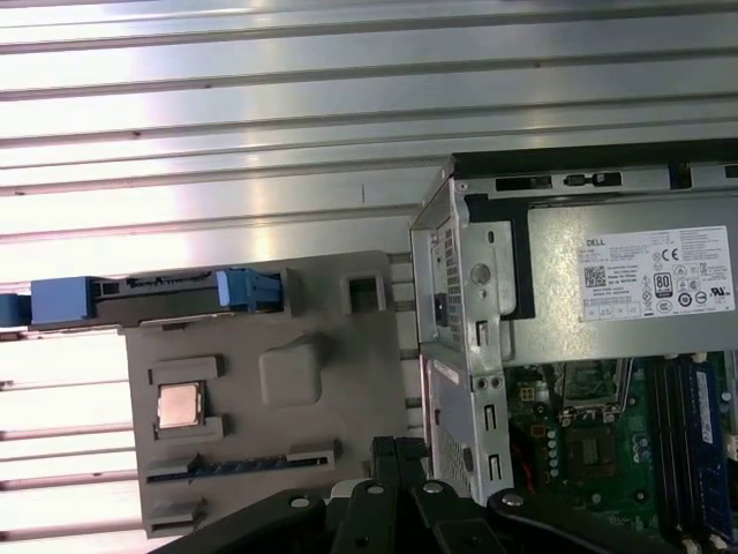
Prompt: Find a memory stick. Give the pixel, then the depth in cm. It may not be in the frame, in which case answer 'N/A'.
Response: [243, 465], 35.3 centimeters

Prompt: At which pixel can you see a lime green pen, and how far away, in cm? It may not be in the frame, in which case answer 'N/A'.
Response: N/A

